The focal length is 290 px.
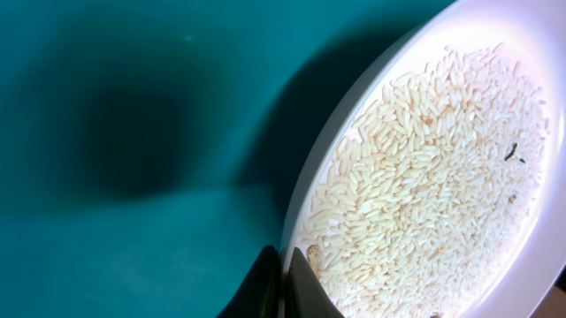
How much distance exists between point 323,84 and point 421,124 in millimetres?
43

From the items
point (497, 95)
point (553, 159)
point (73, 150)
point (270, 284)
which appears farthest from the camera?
point (553, 159)

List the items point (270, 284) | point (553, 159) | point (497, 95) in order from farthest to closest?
point (553, 159), point (497, 95), point (270, 284)

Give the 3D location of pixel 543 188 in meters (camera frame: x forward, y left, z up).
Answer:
(0.151, -0.140, -0.016)

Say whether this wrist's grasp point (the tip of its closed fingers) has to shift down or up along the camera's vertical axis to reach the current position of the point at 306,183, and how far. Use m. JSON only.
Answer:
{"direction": "up", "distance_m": 0.027}

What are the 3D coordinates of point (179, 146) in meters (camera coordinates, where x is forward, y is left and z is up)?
(0.109, 0.038, 0.004)

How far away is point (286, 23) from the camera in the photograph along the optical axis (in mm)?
111

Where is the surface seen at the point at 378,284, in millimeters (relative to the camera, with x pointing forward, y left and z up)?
(127, -44, -57)

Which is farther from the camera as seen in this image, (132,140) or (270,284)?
(132,140)

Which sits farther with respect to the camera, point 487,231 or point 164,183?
point 487,231

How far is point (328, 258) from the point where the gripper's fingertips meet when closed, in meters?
0.026

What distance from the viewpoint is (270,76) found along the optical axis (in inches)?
4.51

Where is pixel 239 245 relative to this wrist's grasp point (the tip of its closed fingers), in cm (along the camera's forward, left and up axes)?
(3.5, 1.9, -0.5)

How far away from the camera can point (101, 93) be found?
0.310 feet

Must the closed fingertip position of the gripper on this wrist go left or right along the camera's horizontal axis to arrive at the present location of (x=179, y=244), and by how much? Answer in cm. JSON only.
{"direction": "left", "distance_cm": 4.2}

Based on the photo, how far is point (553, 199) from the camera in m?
0.151

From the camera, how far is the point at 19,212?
94mm

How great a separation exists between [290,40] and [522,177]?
0.136m

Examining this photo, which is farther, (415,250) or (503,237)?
(503,237)

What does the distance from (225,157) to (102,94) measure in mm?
48

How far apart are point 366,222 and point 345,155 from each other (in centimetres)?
3.2

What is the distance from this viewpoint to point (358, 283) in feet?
0.402

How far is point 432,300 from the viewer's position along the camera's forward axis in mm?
145

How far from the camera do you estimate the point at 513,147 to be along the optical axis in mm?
138

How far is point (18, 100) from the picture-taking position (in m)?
0.087

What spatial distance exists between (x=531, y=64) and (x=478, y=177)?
0.053 meters

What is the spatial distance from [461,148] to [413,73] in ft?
0.151
